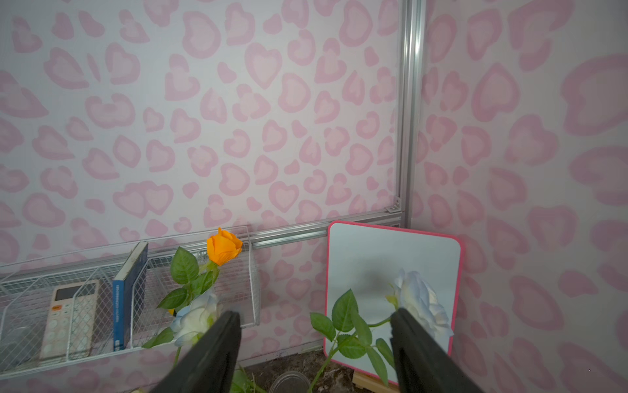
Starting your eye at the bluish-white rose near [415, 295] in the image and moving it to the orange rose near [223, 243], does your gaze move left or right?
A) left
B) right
A) left
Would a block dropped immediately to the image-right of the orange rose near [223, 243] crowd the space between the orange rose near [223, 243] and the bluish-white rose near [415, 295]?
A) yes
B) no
A) yes
